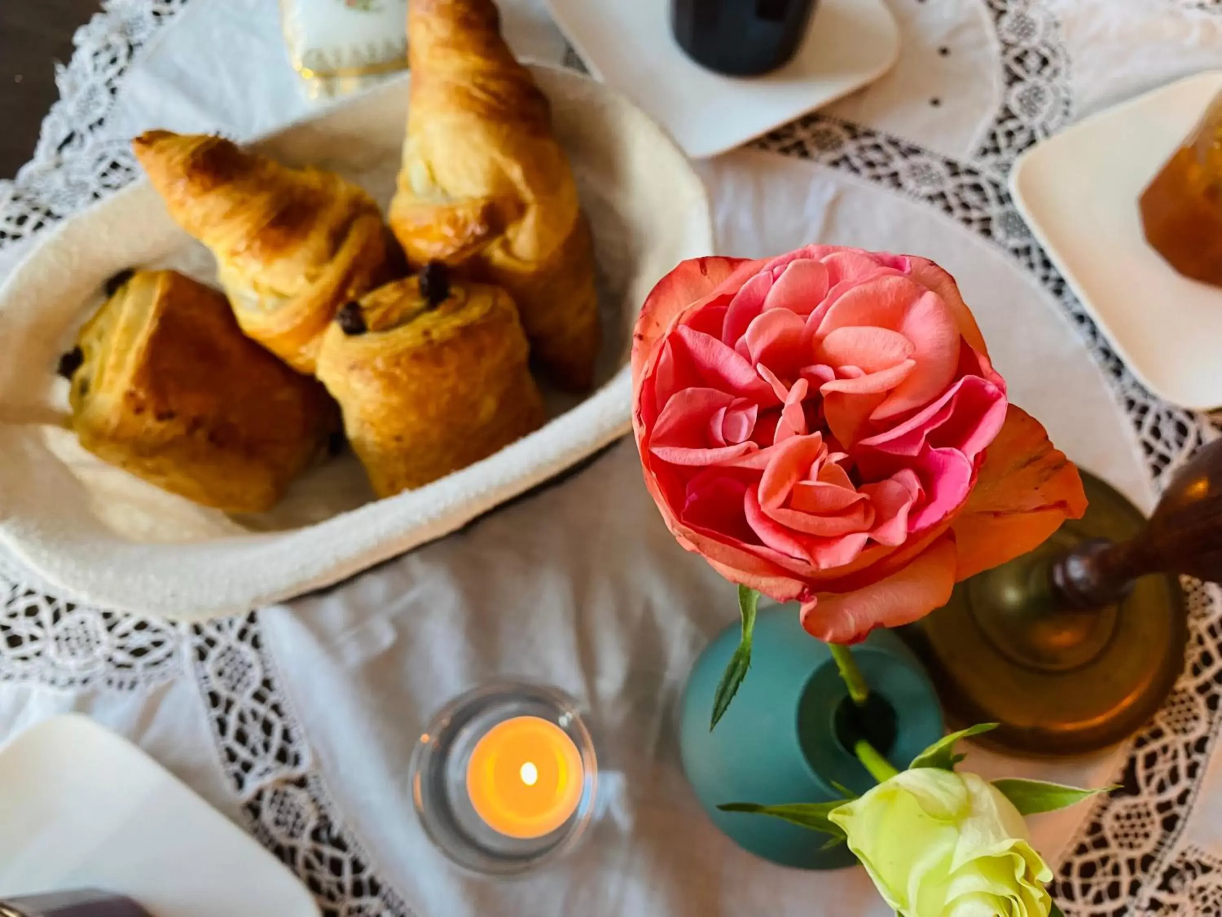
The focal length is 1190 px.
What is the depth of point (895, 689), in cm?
35.2
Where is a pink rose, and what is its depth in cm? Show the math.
Position in the image: (837, 433)
Edges: (639, 319), (1031, 547)
Size in the image = √((1031 - 639)² + (547 - 319)²) = 453 px
Actual size ≈ 8.9 cm
Distance = focal length · actual size / size in the image = 1190 · 8.9 / 453 = 23.4 cm
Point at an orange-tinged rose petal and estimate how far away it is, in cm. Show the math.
Position in the image: (1016, 497)
Edges: (965, 578), (1047, 434)
Size in the image = √((1047 - 965)² + (578 - 434)²) = 166 px
Actual size ≈ 3.4 cm
Distance = focal length · actual size / size in the image = 1190 · 3.4 / 166 = 24.4 cm
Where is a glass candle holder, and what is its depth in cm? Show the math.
Position in the image: (506, 777)
Edges: (460, 865), (552, 688)
Size in the image = √((552 - 460)² + (865 - 688)²) = 199 px
Actual size ≈ 7.1 cm
Distance = focal length · actual size / size in the image = 1190 · 7.1 / 199 = 42.5 cm
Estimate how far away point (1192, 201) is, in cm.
45.7
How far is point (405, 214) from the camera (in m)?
0.433
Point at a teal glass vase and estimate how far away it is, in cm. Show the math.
Position in the image: (797, 731)
Edges: (697, 795), (914, 658)
Size in the image = √((914 - 697)² + (795 - 658)²) = 257 px
Actual size ≈ 7.8 cm
Distance = focal length · actual size / size in the image = 1190 · 7.8 / 257 = 36.1 cm
